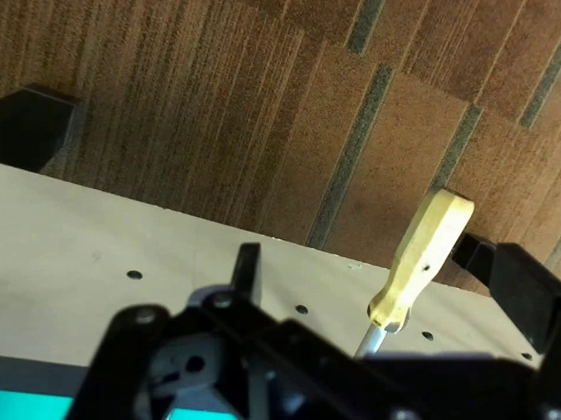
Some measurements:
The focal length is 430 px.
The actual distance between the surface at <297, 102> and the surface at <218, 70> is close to 0.212 m.
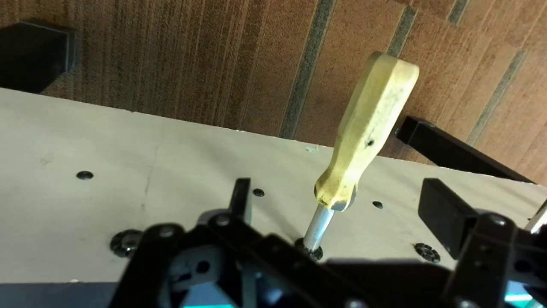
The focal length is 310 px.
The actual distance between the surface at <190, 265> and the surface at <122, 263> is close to 0.135 m.
